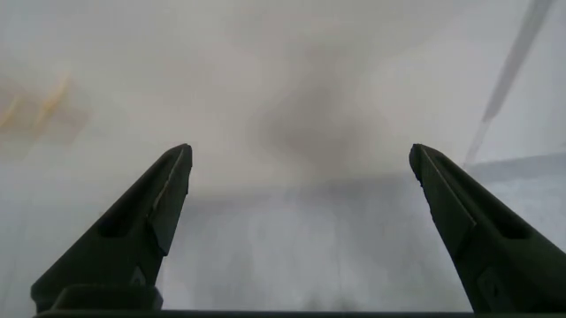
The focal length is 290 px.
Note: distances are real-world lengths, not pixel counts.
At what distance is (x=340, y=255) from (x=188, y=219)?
526 millimetres

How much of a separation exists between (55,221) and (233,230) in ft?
1.448

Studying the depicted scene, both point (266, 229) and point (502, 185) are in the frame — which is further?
point (266, 229)

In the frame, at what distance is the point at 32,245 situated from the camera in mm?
613

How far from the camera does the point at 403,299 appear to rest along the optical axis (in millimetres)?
635

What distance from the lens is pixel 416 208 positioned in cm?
66.8

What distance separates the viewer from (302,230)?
0.785 metres

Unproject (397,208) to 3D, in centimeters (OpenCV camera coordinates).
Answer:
(27.6, 11.8, 68.7)

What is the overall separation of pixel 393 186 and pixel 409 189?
3.7 centimetres

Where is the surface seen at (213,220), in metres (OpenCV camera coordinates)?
(-0.216, 0.199, 0.929)

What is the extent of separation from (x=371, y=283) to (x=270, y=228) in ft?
0.995

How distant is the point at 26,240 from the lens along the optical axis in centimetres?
60.6

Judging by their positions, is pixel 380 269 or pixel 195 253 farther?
pixel 195 253

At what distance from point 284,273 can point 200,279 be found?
0.298m

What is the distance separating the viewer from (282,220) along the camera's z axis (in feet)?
2.685

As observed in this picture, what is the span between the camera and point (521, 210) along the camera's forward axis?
573mm

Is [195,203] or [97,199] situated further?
[195,203]

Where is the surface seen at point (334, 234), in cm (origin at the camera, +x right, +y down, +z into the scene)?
(13.7, 19.5, 74.1)

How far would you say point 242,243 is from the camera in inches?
33.93

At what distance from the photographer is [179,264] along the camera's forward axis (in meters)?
0.948

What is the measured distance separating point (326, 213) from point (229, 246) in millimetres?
325
